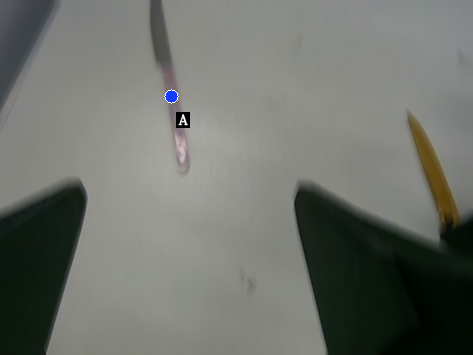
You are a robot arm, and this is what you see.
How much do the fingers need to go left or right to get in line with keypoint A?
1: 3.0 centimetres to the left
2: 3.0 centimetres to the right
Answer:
1
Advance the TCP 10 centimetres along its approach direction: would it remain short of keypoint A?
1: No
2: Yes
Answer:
2
